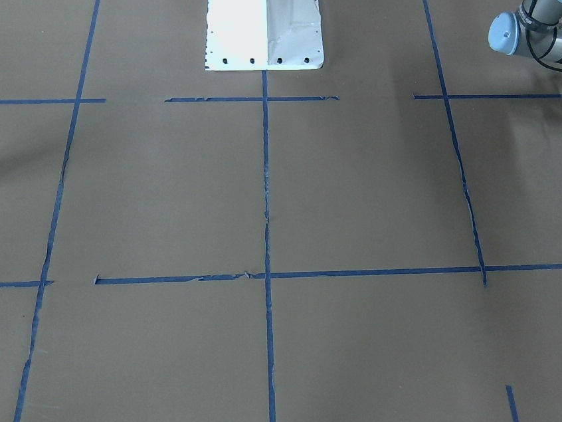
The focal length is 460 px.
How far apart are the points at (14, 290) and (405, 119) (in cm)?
82.8
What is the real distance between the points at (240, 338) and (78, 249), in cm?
34.2
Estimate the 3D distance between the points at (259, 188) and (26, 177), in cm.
45.4
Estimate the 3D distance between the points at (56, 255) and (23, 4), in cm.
65.1
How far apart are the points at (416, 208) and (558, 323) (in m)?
0.322
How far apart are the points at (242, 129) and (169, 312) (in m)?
0.402
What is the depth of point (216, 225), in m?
0.873
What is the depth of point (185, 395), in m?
0.749
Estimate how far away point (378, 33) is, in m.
1.092
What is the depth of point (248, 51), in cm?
102.9
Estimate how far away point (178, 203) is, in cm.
88.6
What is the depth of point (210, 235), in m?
0.862
